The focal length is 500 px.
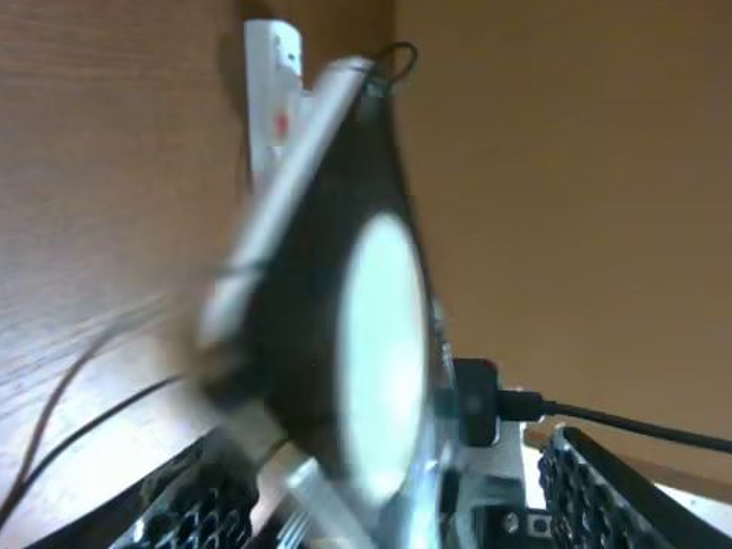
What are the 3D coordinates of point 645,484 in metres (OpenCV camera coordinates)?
(0.041, 0.031, 0.068)

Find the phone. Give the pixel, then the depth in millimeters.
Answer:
(334,305), 79 millimeters

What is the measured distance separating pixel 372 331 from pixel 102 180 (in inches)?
11.74

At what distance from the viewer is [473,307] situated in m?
0.86

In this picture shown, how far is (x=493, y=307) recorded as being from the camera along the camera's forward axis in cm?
84.2

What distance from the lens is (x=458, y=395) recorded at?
23.7 centimetres

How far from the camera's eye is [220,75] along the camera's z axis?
0.42 metres

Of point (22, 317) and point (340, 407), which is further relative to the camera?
point (22, 317)

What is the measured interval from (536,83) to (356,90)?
725 millimetres

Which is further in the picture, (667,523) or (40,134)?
(40,134)

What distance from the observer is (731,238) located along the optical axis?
64.2cm

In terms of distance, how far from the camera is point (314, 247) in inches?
2.90

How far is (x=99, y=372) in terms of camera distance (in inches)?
13.65

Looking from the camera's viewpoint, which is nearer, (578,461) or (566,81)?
(578,461)

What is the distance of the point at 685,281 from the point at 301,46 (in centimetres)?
61.3

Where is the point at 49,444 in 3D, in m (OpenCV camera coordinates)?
(-0.193, 0.104, 0.320)

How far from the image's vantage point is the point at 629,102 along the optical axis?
0.66m

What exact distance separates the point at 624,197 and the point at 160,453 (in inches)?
26.09
